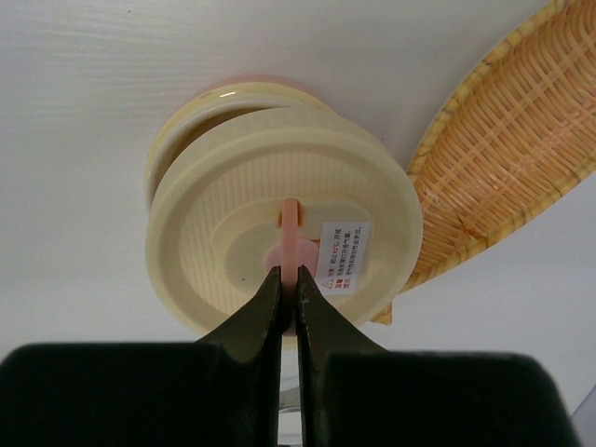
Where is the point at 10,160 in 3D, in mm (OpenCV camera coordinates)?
(-166, -38, 209)

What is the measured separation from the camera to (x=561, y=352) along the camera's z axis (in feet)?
1.192

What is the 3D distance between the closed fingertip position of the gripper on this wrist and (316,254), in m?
0.016

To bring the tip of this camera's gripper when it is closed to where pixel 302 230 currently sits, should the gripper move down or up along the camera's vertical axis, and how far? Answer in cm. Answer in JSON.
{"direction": "up", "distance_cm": 1.9}

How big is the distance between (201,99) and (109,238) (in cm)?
13.1

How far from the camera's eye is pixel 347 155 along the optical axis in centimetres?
13.4

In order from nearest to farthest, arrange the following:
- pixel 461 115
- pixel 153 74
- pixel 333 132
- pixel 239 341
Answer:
pixel 239 341 → pixel 333 132 → pixel 153 74 → pixel 461 115

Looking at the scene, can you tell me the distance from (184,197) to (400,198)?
84 millimetres

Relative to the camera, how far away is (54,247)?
0.790 feet

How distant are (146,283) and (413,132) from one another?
0.210 meters

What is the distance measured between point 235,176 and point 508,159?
0.192m

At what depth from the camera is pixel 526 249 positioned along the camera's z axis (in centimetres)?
28.7

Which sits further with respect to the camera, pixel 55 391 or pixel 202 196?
pixel 202 196

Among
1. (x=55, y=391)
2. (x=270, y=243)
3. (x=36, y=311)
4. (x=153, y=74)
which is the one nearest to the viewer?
(x=55, y=391)

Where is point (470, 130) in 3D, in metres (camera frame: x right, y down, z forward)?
(0.107, -0.060, 0.225)

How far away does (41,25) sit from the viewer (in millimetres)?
177

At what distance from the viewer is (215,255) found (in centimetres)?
15.1

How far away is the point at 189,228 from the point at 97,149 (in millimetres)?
109

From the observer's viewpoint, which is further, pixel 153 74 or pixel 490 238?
pixel 490 238

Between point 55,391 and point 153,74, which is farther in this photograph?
point 153,74

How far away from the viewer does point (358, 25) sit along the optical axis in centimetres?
19.2

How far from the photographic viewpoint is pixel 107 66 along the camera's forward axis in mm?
189

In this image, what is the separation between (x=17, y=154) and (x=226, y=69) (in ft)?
0.429

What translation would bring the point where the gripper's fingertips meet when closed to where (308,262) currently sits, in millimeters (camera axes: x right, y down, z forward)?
(8, -5, 8)

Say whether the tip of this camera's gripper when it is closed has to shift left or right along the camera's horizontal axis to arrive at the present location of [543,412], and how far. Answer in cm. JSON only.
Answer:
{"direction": "right", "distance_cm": 2.5}

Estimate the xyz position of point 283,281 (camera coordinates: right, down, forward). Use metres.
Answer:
(-0.005, 0.019, 0.129)

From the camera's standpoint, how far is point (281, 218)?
0.144m
